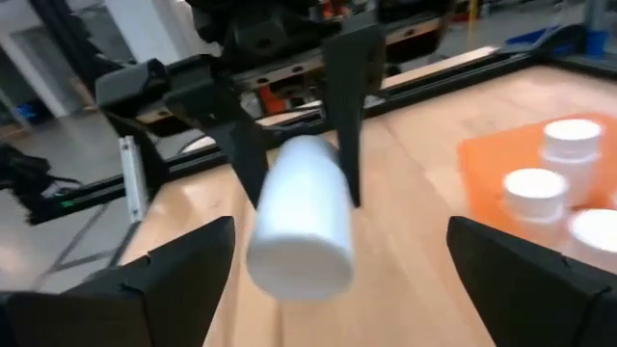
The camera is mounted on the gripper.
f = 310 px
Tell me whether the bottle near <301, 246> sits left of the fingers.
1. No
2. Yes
2.
